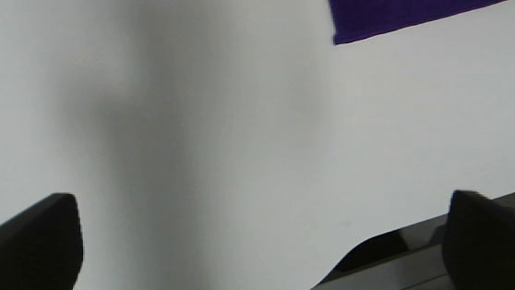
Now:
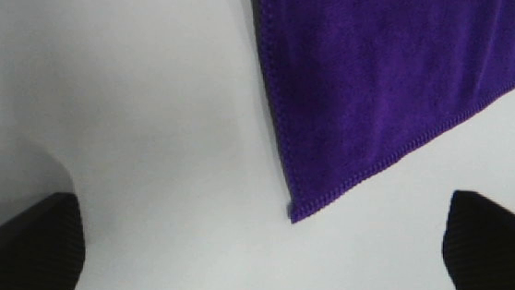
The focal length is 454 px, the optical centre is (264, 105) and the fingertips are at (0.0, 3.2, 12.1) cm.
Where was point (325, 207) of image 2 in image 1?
[358, 40]
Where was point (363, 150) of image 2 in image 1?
[388, 9]
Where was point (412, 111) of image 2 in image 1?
out of view
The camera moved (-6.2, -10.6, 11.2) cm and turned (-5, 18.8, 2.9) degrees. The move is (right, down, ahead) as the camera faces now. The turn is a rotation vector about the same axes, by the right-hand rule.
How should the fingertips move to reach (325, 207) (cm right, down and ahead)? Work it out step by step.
In image 1: (358, 40)
Lens distortion: small
Corrected for the turn = (358, 40) rotated by (5, -18.8, -2.9) degrees = (203, -1)
Parallax in y = -1 − 207 = -208 px
Pixels from centre = -1 − 105 = -106 px
Depth = (focal length × move down − pixels from centre × move ahead) / parallax = (454 × (-10.6) − (-106) × 11.2) / (-208) = (-4812.4 − (-1187.2)) / (-208) = -3625.2 / (-208) = 17.4 cm
Right of the camera = (x − centre x) × depth / focal length = (325 − 264) × 17.4 / 454 = 2.3 cm
Down from the camera = (y − centre y) × depth / focal length = (207 − 105) × 17.4 / 454 = 3.9 cm
Offset = (right, down, depth) − fingertips = (2.3, 3.9, 17.4) − (0.0, 3.2, 12.1) = (2.3, 0.7, 5.3) cm
Between the fingers? no
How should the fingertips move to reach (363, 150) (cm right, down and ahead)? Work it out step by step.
In image 1: (388, 9)
Lens distortion: small
Corrected for the turn = (388, 9) rotated by (5, -18.8, -2.9) degrees = (231, -32)
Parallax in y = -32 − 150 = -182 px
Pixels from centre = -32 − 105 = -137 px
Depth = (focal length × move down − pixels from centre × move ahead) / parallax = (454 × (-10.6) − (-137) × 11.2) / (-182) = (-4812.4 − (-1534.4)) / (-182) = -3278 / (-182) = 18.0 cm
Right of the camera = (x − centre x) × depth / focal length = (363 − 264) × 18.0 / 454 = 3.9 cm
Down from the camera = (y − centre y) × depth / focal length = (150 − 105) × 18.0 / 454 = 1.8 cm
Offset = (right, down, depth) − fingertips = (3.9, 1.8, 18.0) − (0.0, 3.2, 12.1) = (3.9, -1.4, 5.9) cm
Between the fingers? no
